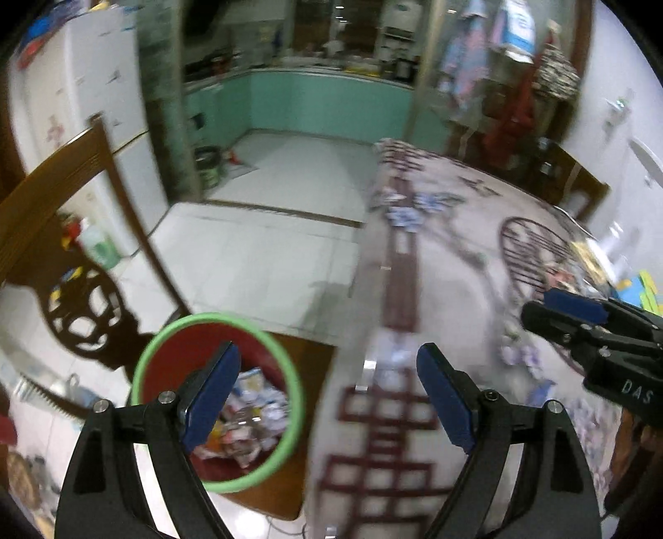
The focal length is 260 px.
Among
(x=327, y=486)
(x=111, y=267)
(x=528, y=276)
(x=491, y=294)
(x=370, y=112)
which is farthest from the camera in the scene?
(x=370, y=112)

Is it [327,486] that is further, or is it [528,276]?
[528,276]

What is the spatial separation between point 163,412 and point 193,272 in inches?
52.00

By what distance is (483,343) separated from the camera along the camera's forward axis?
0.886ft

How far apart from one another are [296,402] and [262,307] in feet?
2.91

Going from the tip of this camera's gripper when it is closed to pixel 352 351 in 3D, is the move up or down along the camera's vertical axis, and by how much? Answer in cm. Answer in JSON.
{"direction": "down", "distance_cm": 5.1}

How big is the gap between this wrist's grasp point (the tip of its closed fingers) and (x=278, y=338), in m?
0.48

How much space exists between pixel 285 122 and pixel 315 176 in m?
1.05

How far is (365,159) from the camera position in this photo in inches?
86.68

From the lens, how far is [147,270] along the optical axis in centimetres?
118.5

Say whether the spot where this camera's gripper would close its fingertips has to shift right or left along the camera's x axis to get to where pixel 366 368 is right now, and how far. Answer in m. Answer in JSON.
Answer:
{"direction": "right", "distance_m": 0.041}

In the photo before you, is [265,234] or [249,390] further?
[265,234]

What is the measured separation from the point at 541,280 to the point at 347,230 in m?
1.22

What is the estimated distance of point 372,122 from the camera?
223.7cm

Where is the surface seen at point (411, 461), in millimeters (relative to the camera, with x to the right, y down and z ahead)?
(80, 178, 181)

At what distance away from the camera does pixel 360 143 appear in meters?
2.46

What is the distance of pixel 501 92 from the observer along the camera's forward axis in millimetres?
704

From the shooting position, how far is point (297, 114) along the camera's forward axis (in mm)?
2281

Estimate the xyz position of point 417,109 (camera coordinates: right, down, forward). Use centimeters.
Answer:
(42.2, -76.1, 95.2)

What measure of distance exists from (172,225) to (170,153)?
1.602ft

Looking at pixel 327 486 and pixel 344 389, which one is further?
pixel 344 389

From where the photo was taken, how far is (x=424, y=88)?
853 millimetres

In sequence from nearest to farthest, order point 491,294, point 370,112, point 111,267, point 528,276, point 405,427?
point 405,427, point 491,294, point 528,276, point 111,267, point 370,112

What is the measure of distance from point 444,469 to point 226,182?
79.46 inches

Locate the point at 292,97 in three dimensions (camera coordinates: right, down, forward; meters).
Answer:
(-0.345, -1.783, 2.124)

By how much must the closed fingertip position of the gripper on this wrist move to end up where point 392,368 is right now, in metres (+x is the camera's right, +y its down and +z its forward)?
(0.068, 0.065, 0.114)

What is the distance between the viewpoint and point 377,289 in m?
0.31
